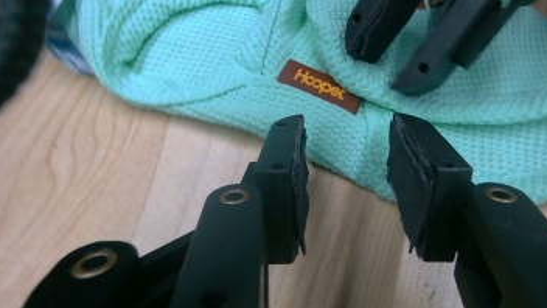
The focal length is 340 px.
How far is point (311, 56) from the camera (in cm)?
12.6
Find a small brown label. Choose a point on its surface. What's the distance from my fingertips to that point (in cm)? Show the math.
Where the fingertips would meet: at (355, 155), depth ≈ 11.2 cm
Small brown label: at (299, 75), depth ≈ 12.2 cm
Ahead = object depth − fingertip depth = 12.2 − 11.2 = 1.0 cm
Right of the fingertips ≈ -1.9 cm
Down from the fingertips ≈ -2.9 cm
Straight-line distance = √(ahead² + right² + down²) = √(1.0² + (-1.9)² + (-2.9)²) = 3.6 cm
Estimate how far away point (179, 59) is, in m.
0.134
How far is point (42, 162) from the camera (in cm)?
11.5
